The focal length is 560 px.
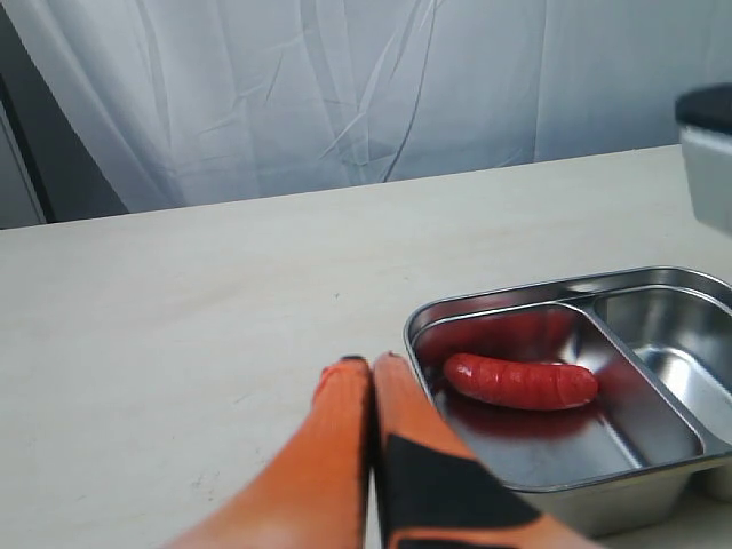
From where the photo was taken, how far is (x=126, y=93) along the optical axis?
677 mm

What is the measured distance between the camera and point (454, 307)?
0.367m

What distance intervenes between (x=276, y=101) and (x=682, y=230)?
0.478 meters

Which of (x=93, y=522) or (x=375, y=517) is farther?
(x=93, y=522)

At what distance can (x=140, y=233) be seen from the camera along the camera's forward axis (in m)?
0.604

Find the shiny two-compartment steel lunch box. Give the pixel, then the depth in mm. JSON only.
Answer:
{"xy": [493, 308], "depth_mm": 374}

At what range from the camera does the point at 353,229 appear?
59.3cm

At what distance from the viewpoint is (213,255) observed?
0.556 m

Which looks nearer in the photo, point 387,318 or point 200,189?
point 387,318

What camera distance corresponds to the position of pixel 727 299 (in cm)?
36.1

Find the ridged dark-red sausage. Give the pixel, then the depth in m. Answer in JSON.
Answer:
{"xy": [522, 382], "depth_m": 0.350}

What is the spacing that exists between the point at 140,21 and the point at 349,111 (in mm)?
262

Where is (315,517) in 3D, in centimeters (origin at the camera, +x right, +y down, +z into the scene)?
(-0.5, 3.0, 6.3)

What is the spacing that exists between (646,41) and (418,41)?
1.020ft

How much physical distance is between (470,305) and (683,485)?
0.150 m

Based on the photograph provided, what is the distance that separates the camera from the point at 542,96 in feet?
2.525

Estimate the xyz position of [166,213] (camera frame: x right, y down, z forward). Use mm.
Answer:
(-226, -41, 645)

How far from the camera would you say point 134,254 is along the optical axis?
0.565 metres

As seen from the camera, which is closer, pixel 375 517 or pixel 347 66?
pixel 375 517
